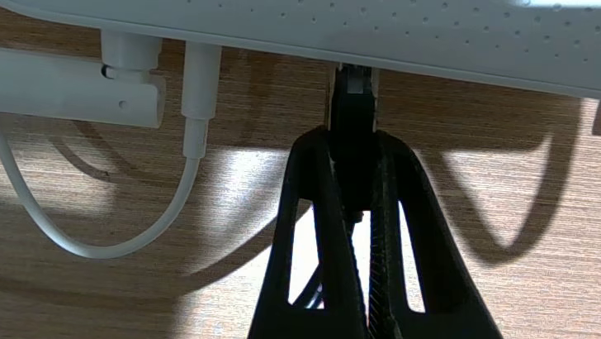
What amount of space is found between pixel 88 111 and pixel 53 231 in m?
0.04

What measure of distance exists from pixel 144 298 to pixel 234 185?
0.162 ft

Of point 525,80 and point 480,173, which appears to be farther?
point 480,173

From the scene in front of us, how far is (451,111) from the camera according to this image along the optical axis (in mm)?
148

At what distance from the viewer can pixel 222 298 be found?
170 millimetres

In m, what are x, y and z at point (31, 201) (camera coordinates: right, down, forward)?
(-0.070, 0.008, 0.139)

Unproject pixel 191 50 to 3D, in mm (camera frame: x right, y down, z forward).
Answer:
(-24, -26, 119)

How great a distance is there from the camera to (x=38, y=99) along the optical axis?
12.1cm

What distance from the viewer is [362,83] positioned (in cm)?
11.7

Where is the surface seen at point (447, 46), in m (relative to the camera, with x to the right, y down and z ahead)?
(0.029, -0.025, 0.108)

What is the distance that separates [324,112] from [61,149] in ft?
0.25

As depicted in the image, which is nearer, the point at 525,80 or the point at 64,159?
the point at 525,80

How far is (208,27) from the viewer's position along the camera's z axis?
0.355ft

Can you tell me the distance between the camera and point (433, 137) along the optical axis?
0.496ft

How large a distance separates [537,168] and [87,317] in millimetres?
147

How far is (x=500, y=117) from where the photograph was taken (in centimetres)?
14.8

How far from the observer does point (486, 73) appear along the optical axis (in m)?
0.11

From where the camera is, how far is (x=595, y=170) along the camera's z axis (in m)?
0.15

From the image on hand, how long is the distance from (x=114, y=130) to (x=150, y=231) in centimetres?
3.4

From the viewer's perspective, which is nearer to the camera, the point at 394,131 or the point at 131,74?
the point at 131,74

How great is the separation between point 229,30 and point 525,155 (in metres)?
0.09
